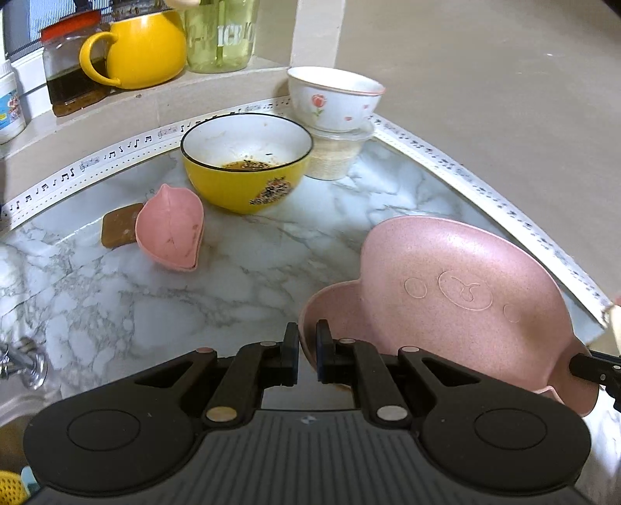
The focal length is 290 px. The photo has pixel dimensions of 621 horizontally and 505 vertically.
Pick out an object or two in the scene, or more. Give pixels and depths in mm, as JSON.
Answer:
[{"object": "pink bear-shaped plate", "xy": [461, 295], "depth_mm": 211}, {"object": "small pink leaf-shaped dish", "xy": [169, 227], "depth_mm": 250}, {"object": "lidded plastic container", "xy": [335, 152], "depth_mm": 325}, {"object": "yellow mug", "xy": [140, 48], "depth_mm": 190}, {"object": "brown block", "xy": [118, 223], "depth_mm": 246}, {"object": "green bottle", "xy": [219, 35], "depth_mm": 242}]

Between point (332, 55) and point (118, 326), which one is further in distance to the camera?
point (332, 55)

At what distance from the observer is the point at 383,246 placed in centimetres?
21.8

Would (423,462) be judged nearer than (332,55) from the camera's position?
Yes

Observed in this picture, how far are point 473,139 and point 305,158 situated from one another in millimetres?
192

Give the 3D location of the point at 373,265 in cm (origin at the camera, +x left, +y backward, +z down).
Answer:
(-4.9, -20.8, 0.5)

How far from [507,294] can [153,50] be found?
1.310 ft

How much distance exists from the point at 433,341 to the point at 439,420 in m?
0.14

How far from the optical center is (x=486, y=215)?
277 millimetres

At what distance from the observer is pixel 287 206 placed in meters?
0.31

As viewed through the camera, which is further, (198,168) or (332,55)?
(332,55)

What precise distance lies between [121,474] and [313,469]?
3.7cm

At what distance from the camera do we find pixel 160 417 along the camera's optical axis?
5.3 centimetres

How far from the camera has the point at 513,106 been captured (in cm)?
20.8

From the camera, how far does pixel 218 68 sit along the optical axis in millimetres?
268

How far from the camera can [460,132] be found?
272 millimetres

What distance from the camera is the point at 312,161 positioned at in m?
0.34

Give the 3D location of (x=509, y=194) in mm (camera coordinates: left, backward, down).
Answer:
(-224, -259, -70)
